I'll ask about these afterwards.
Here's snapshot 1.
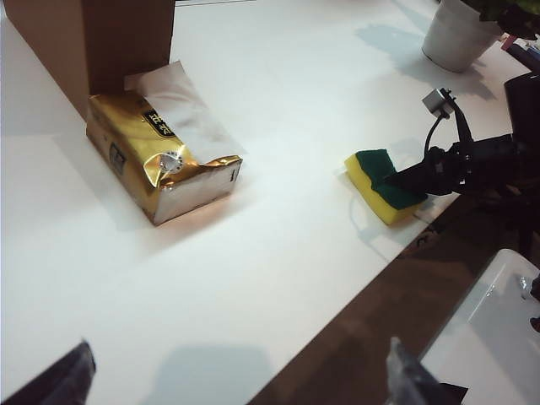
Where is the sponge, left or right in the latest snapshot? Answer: right
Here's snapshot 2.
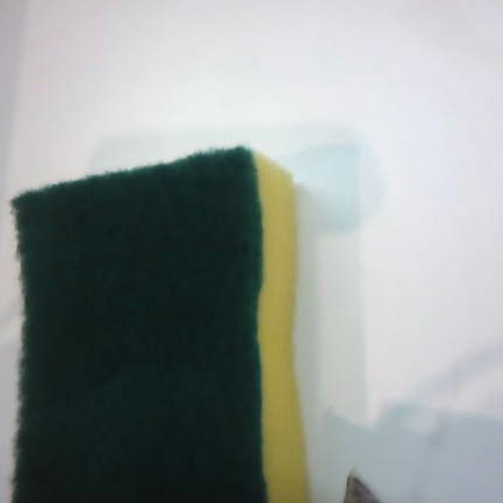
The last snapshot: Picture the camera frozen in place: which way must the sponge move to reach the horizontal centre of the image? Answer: right
